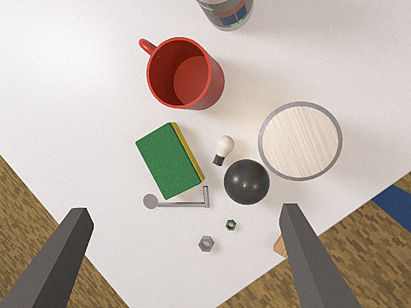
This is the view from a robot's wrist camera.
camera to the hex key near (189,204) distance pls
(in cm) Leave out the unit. 36
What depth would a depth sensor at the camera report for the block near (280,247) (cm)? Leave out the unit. 33
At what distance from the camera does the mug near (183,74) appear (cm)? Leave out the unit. 34
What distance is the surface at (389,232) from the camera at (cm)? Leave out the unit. 115
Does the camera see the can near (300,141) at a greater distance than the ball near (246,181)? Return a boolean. false
